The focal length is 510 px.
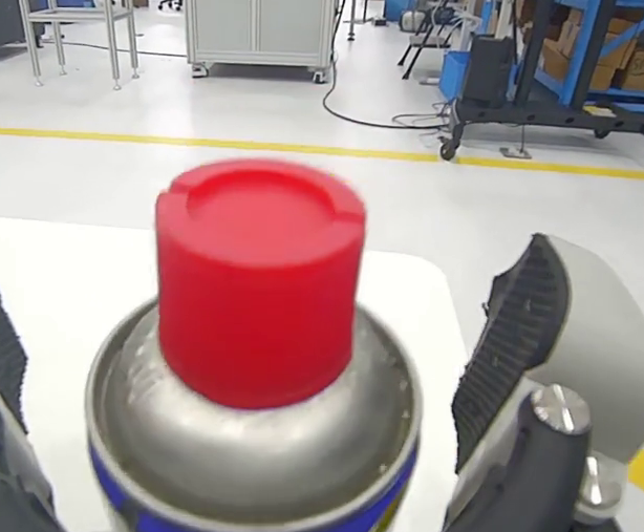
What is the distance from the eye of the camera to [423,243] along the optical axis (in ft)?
5.53

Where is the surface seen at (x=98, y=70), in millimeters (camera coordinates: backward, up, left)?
(-3244, 1350, 1563)

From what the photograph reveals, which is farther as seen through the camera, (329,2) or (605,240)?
(329,2)

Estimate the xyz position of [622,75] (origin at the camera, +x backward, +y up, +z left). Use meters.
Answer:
(-2.663, 0.996, -1.561)

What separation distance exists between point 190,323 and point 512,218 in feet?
6.30

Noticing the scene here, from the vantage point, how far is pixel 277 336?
0.230ft

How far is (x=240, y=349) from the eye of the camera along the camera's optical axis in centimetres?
7.1

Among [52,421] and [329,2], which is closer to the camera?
[52,421]

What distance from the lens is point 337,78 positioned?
131.97 inches

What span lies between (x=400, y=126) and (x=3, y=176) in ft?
6.16

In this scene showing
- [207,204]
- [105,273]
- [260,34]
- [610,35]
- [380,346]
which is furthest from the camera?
[260,34]

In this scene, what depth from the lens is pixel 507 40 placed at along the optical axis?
2.31 metres

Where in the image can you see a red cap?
(253, 299)

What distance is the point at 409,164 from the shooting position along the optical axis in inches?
87.27

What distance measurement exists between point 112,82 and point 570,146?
8.845ft

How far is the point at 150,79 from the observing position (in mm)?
3141

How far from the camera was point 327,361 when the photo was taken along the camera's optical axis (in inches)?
3.11

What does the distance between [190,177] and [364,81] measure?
3480mm
